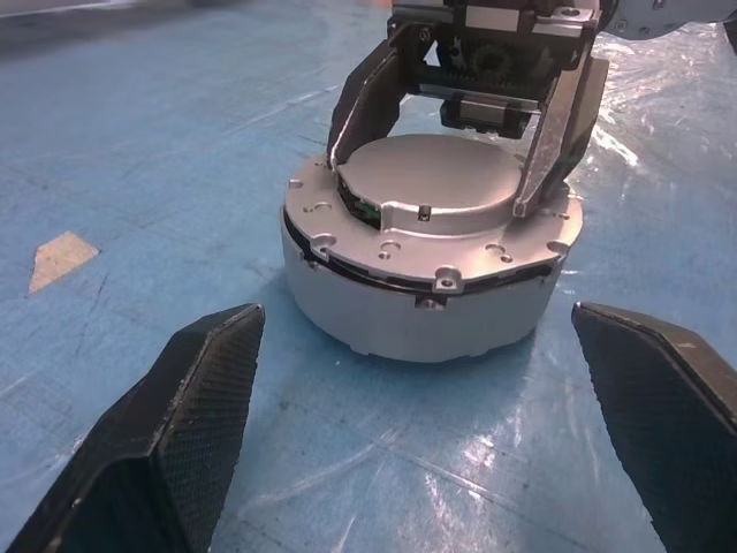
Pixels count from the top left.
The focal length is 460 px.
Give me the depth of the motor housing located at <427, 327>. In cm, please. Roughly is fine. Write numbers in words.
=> twelve centimetres
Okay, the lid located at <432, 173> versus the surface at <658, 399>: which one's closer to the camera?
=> the surface at <658, 399>
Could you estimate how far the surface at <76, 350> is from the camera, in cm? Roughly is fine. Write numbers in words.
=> fourteen centimetres
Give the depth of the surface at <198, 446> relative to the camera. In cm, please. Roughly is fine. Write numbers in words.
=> seven centimetres
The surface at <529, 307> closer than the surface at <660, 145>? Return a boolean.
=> true
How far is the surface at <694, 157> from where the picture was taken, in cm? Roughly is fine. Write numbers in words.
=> twenty-seven centimetres
